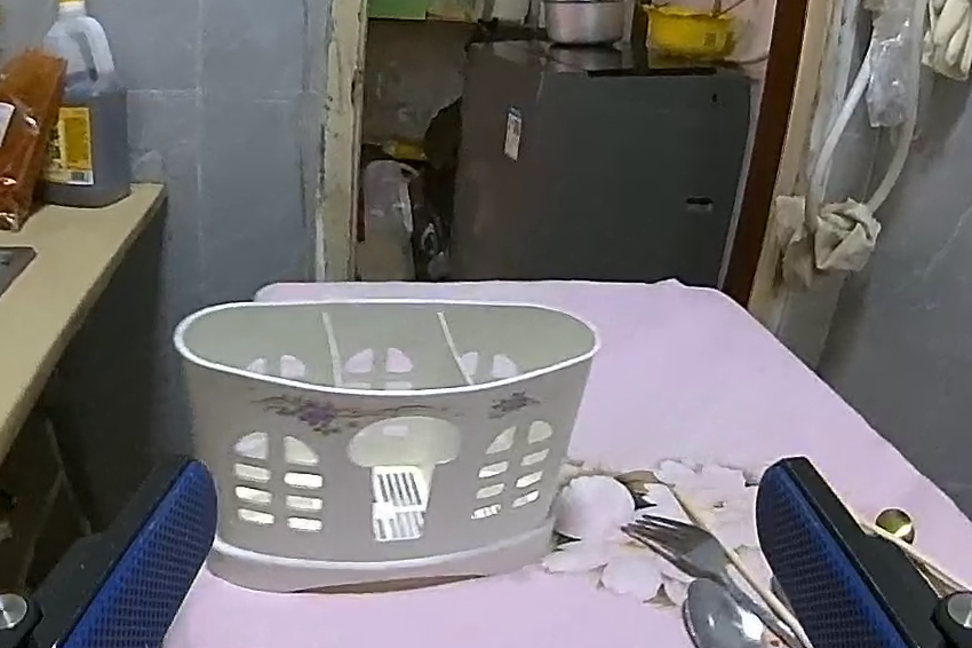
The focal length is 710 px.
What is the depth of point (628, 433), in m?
0.468
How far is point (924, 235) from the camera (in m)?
0.917
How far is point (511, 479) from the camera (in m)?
0.321
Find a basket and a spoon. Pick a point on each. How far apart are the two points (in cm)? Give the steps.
Basket: pixel (368, 439), depth ≈ 28.0 cm
Spoon: pixel (724, 630), depth ≈ 29.4 cm
Offset in the image plane ≈ 19.3 cm
Depth offset = 29.4 - 28.0 = 1.4 cm
Straight-line distance = √(offset in the image plane² + depth offset²) = √(19.3² + 1.4²) = 19.4 cm
